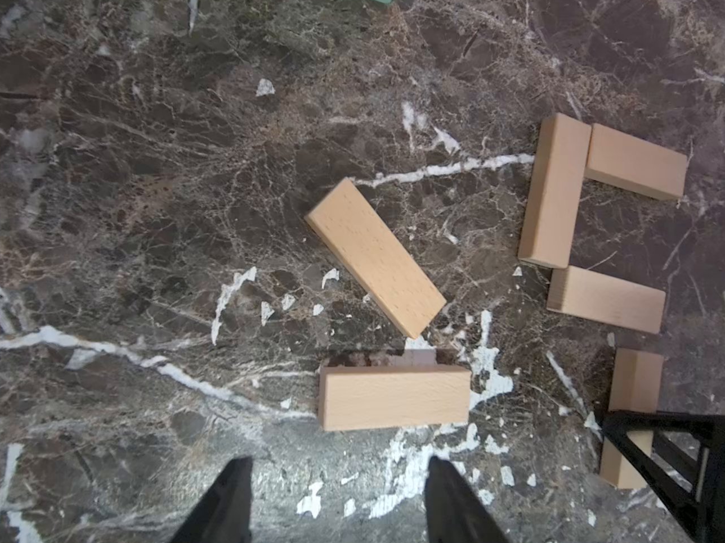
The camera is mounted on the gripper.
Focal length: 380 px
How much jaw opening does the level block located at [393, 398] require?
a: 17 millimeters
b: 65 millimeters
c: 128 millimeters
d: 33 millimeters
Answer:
d
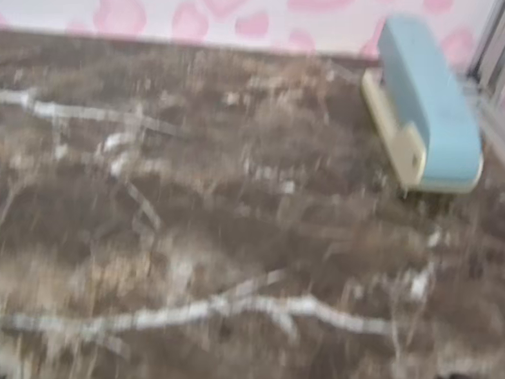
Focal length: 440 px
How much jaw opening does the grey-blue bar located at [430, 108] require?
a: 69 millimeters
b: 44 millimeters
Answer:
a
